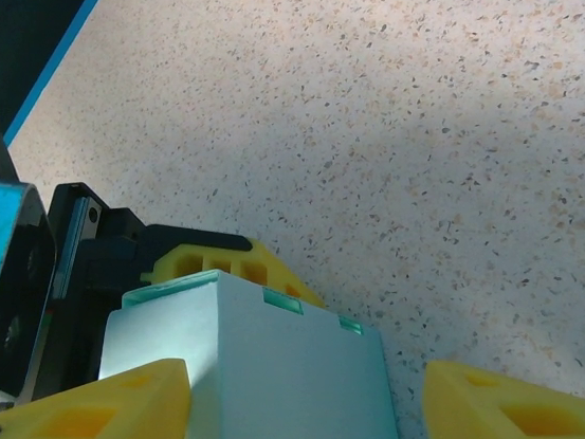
Camera distance of the spot at <245, 183> (millimeters)? Roughly is fine.
Answer:
259 mm.
Camera distance of the spot at <79, 202> (millimeters)? Roughly is fine.
Answer:
160 mm.
Camera distance of the spot at <525, 348> (millimeters)? Roughly is fine.
Answer:
146 mm.
Camera distance of the spot at <226, 295> (millimeters)? Roughly is fine.
Answer:
106 mm.
Camera distance of the spot at <536, 116> (millimeters)? Roughly is fine.
Answer:
169 mm.
Camera distance of the spot at <174, 231> (millimeters)? Roughly is fine.
Answer:
151 mm.
In this picture, how far from the camera is the spot at <156, 164> (millimeters)? Roughly is fine.
Answer:
326 mm.
distance from the spot at <525, 348> to the spot at <174, 231> (millimeters)? Roughly is fine.
Answer:
134 mm.
